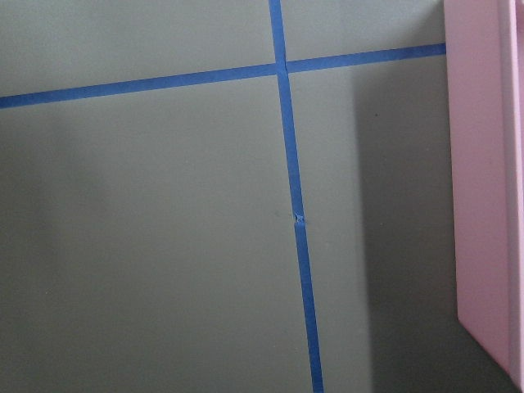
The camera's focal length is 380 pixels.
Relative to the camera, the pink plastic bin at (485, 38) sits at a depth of 26 cm.
